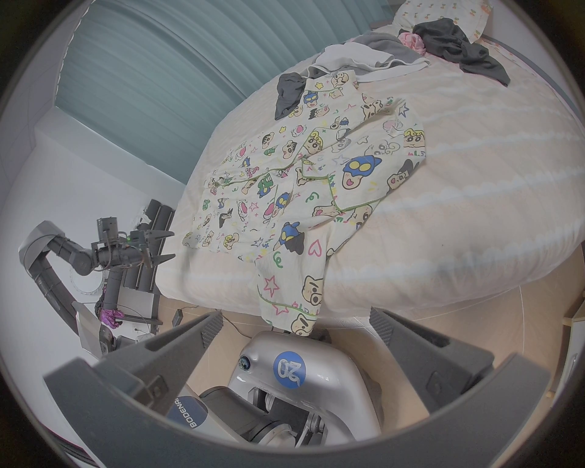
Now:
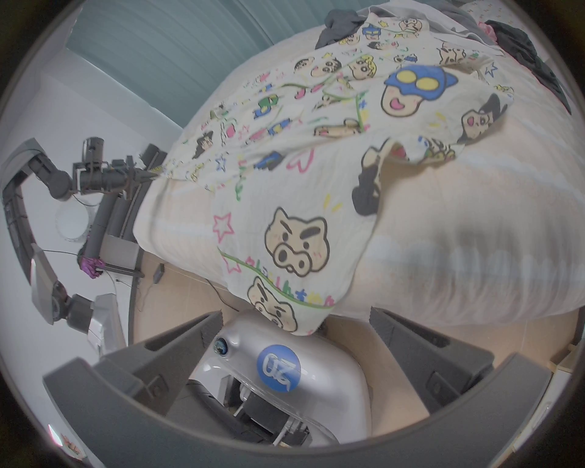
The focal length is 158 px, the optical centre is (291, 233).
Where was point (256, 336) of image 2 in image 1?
[270, 349]
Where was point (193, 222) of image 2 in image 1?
[216, 272]
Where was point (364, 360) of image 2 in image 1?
[369, 361]
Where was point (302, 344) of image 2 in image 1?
[305, 348]
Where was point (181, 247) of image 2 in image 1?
[209, 289]
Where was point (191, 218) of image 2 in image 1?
[214, 270]
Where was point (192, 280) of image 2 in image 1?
hidden
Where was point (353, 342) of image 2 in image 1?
[357, 347]
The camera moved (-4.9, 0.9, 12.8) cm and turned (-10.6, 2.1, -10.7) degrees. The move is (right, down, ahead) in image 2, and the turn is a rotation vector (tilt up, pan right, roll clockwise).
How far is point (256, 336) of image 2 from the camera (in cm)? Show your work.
In image 1: (270, 349)
Lens distortion: too large to triangulate
Depth by eye ≈ 29.8 cm
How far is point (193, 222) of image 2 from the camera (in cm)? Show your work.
In image 1: (216, 272)
Lens distortion: too large to triangulate
Depth by eye ≈ 20.4 cm
